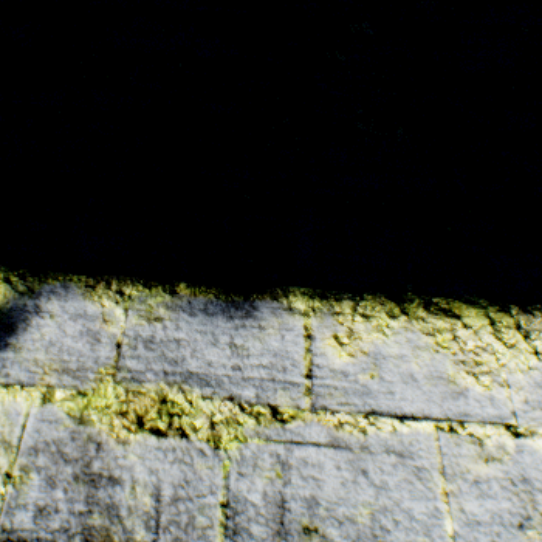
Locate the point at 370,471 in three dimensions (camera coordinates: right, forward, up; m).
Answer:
(0.26, 1.43, -0.52)

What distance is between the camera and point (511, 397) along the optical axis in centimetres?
156

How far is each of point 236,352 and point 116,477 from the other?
467 millimetres

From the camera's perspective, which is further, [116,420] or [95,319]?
[95,319]

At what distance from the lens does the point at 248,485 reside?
1382mm

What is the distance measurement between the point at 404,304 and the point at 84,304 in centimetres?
103

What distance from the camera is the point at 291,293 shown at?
1649mm

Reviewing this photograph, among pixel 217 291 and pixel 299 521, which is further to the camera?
pixel 217 291

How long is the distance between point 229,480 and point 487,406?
76 centimetres

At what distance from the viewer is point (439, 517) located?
1395 millimetres

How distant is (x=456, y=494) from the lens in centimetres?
142

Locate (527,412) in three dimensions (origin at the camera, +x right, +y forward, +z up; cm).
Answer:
(71, 154, -39)

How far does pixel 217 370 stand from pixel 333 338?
1.22ft

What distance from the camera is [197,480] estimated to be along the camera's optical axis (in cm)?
137

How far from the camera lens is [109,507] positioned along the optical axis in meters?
1.32

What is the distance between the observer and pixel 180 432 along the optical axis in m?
1.42

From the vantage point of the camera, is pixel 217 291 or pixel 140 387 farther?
pixel 217 291

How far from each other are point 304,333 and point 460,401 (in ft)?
1.56

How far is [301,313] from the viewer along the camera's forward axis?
1619 mm

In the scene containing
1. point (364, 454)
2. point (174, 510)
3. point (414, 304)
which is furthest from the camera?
point (414, 304)

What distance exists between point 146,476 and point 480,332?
1.08 meters

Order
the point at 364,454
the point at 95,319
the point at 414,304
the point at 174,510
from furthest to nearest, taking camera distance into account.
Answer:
the point at 414,304, the point at 95,319, the point at 364,454, the point at 174,510

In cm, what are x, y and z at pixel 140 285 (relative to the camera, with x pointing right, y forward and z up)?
(-44, 161, -4)
